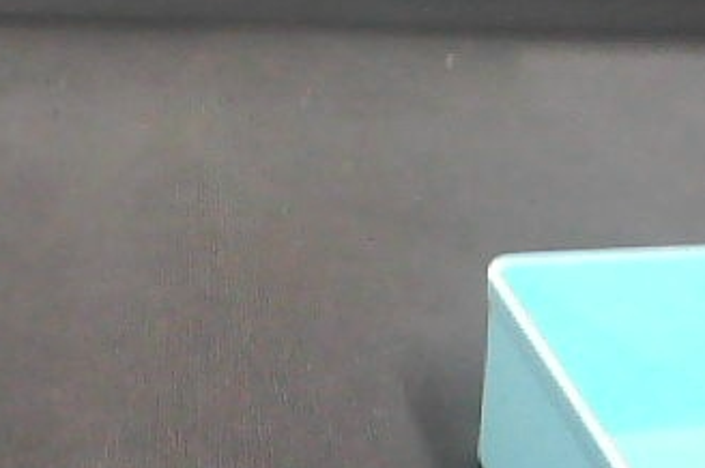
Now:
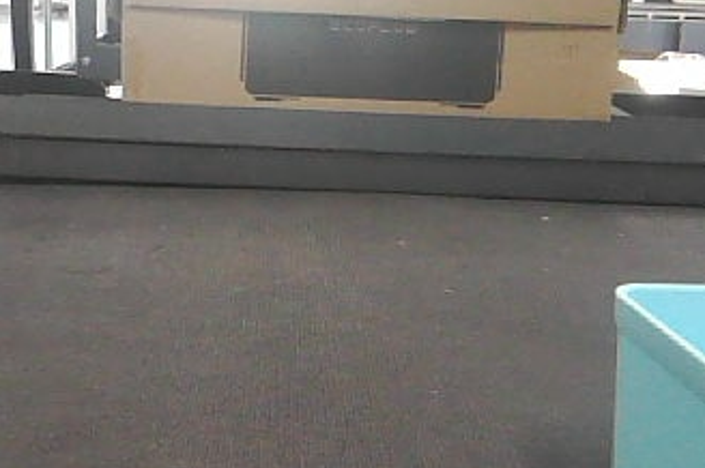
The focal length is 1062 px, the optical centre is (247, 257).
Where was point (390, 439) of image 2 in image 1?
[283, 371]
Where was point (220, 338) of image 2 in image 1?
[121, 243]
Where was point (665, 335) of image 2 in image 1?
[530, 343]
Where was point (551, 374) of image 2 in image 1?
[438, 279]
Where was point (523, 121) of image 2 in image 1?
out of view
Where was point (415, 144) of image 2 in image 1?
out of view
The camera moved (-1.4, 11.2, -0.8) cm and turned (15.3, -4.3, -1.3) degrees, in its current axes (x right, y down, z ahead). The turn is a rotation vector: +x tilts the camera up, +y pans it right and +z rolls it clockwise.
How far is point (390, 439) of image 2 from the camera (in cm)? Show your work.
Same point in image 1: (283, 371)
Lens distortion: small
Without the rotation = (283, 371) rotated by (-15.3, 4.3, 1.3) degrees = (363, 677)
Shift in y = 677 - 439 = 238 px
Pixels from centre = 677 - 257 = 420 px
Depth = (focal length * move down - pixels from centre * move ahead) / shift = (1062 * 11.2 - 420 * (-0.8)) / 238 = (11894.4 - (-336)) / 238 = 12230.4 / 238 = 51.4 cm
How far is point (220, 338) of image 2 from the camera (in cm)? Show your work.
Same point in image 1: (121, 243)
Lens distortion: small
Without the rotation = (121, 243) rotated by (-15.3, 4.3, 1.3) degrees = (196, 530)
Shift in y = 530 - 338 = 192 px
Pixels from centre = 530 - 257 = 273 px
Depth = (focal length * move down - pixels from centre * move ahead) / shift = (1062 * 11.2 - 273 * (-0.8)) / 192 = (11894.4 - (-218.4)) / 192 = 12112.8 / 192 = 63.1 cm
